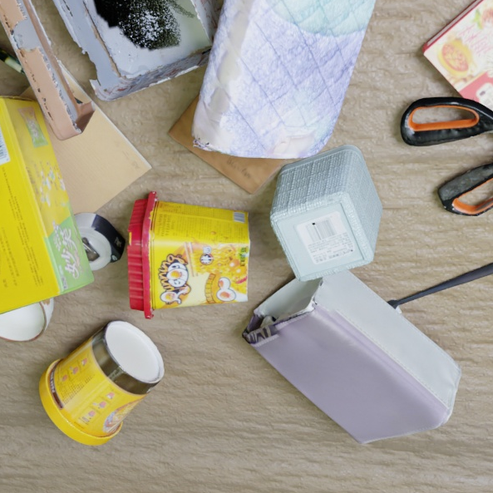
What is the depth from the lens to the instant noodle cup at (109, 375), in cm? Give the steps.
Edges: (56, 426), (147, 336)
True span across the view ≈ 15.5 cm
Apparent span = √((147 - 56)² + (426 - 336)²) = 128 px
Focal length ≈ 760 px
Depth = focal length · true span / apparent span = 760 · 15.5 / 128 = 92.0 cm
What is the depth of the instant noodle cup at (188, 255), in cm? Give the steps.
Edges: (150, 191), (150, 318)
True span across the view ≈ 13.5 cm
Apparent span = 318 - 191 = 127 px
Depth = focal length · true span / apparent span = 760 · 13.5 / 127 = 80.8 cm
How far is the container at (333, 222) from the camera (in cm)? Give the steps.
Edges: (307, 158), (346, 270)
True span across the view ≈ 11.7 cm
Apparent span = √((346 - 307)² + (270 - 158)²) = 119 px
Depth = focal length · true span / apparent span = 760 · 11.7 / 119 = 74.7 cm
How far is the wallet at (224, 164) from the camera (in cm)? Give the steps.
Edges: (179, 116), (271, 178)
True span across the view ≈ 11.3 cm
Apparent span = √((271 - 179)² + (178 - 116)²) = 111 px
Depth = focal length · true span / apparent span = 760 · 11.3 / 111 = 77.4 cm
